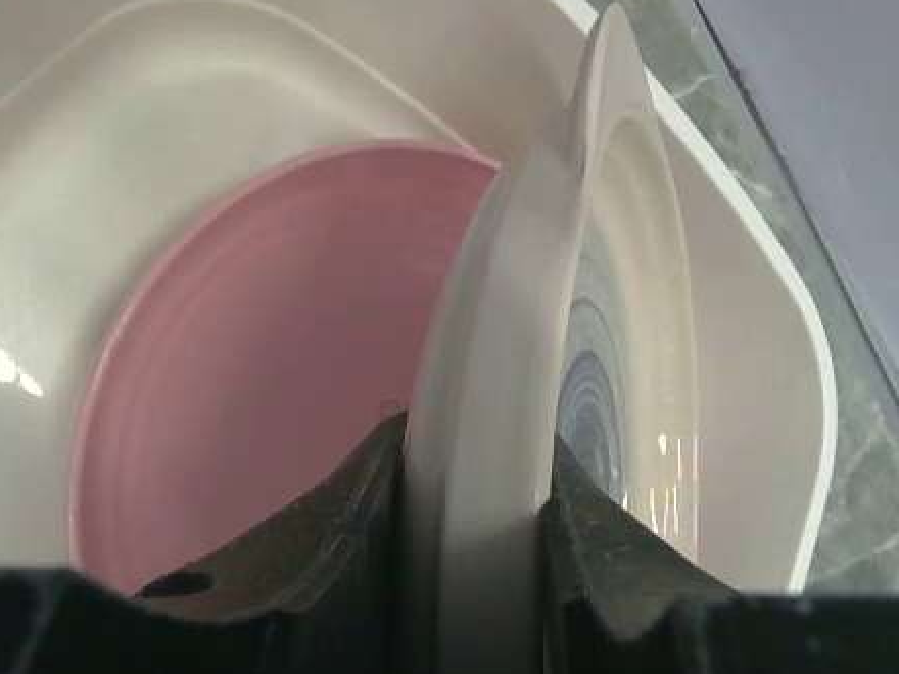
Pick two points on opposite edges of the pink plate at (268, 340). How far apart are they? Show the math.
Real size ≈ 15.3 cm
Edges: (70, 514), (481, 158)
Size in pixels = √((481 − 70)² + (514 − 158)²) = 544 px
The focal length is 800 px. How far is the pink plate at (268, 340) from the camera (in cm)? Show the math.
Depth = focal length × real size / size in pixels = 800 × 15.3 / 544 = 22.5 cm
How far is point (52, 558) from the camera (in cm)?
20.1
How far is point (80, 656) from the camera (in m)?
0.039
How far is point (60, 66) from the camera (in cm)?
18.7
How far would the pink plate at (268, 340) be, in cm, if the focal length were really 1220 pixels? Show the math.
Depth = focal length × real size / size in pixels = 1220 × 15.3 / 544 = 34.3 cm
